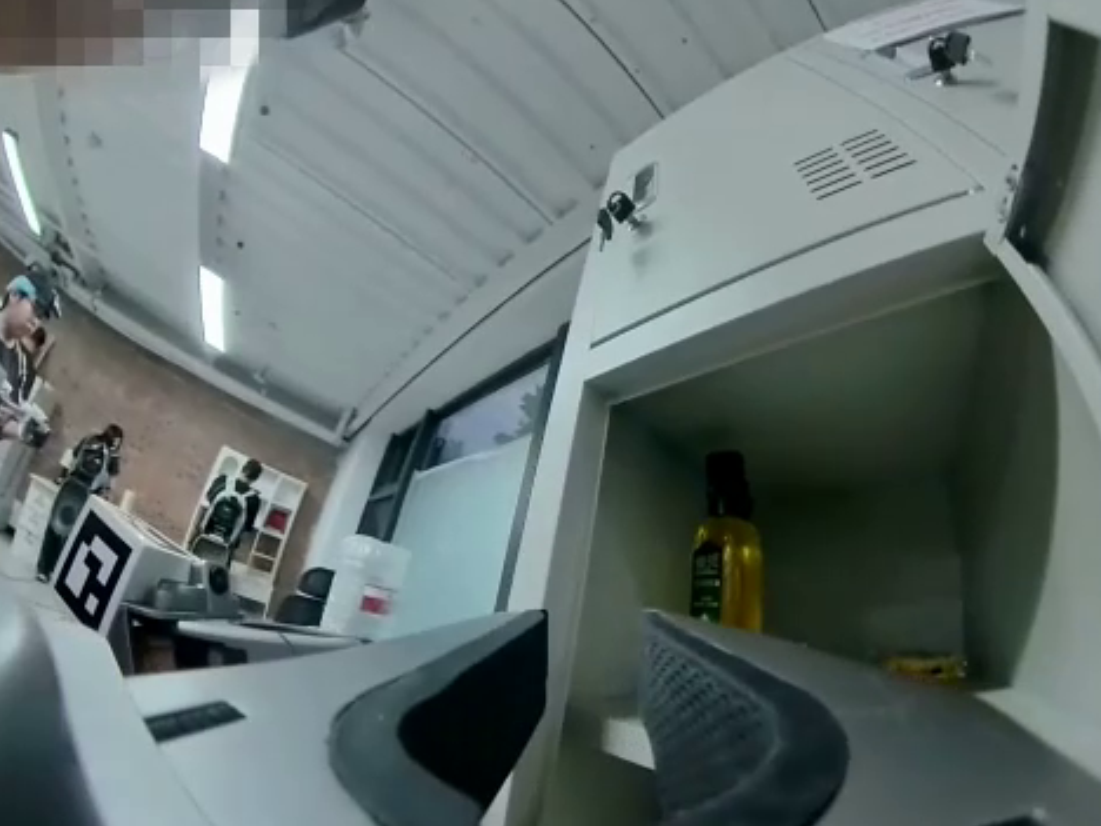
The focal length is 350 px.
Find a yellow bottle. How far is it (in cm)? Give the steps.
Location: (723, 542)
Opposite edges: (692, 541), (758, 541)
Span in the image = 758 - 692 = 66 px
Real span: about 5.2 cm
Distance = focal length * real span / span in the image = 350 * 5.2 / 66 = 27.6 cm
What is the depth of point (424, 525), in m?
2.28
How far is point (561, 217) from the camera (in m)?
1.68
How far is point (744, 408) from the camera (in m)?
0.28
